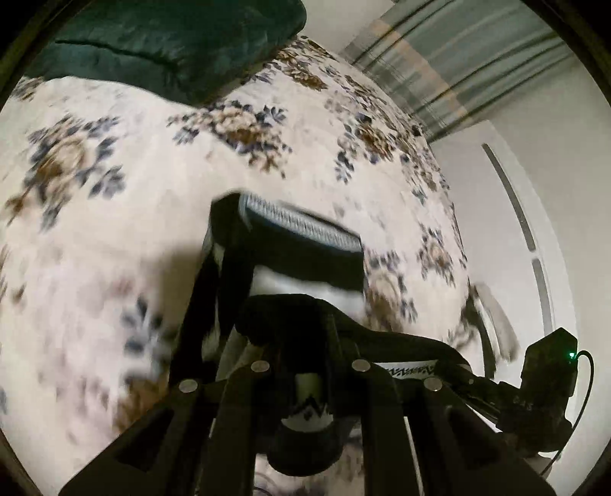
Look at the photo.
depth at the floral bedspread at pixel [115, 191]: 22 cm.
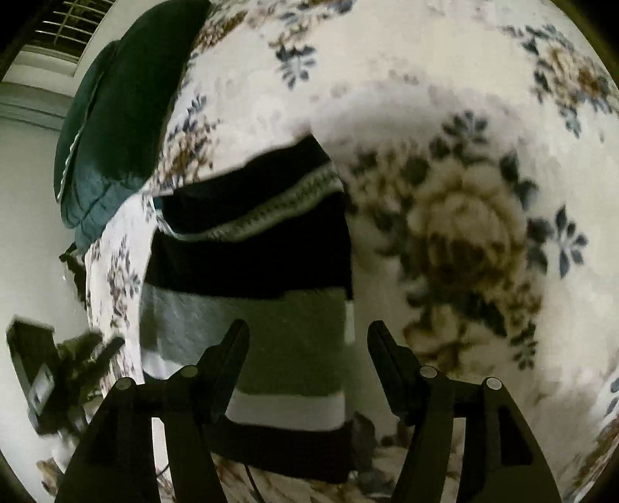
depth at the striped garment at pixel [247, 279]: 17 cm.
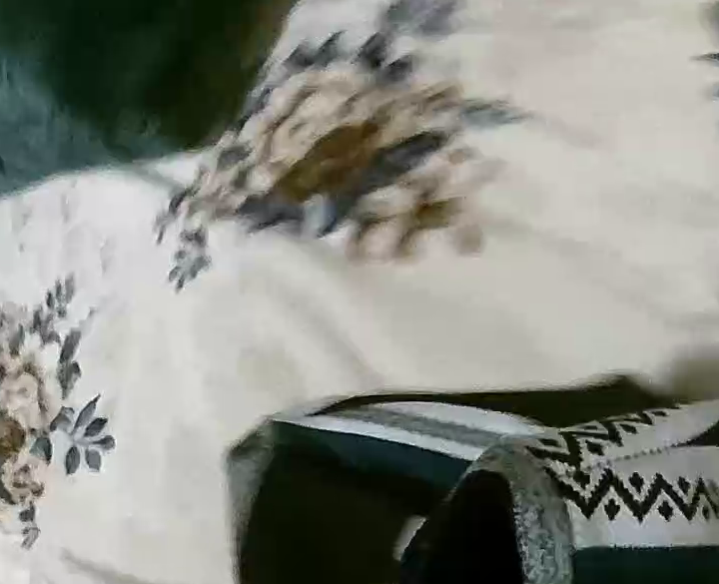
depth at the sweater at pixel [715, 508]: 10 cm.
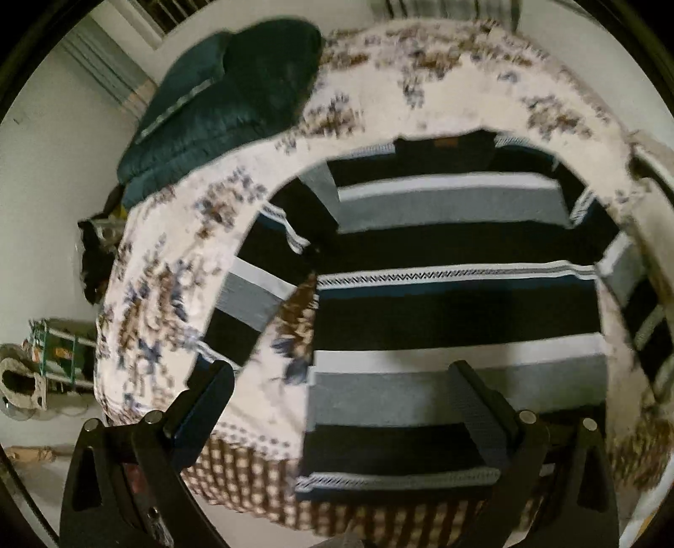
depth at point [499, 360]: 30 cm.
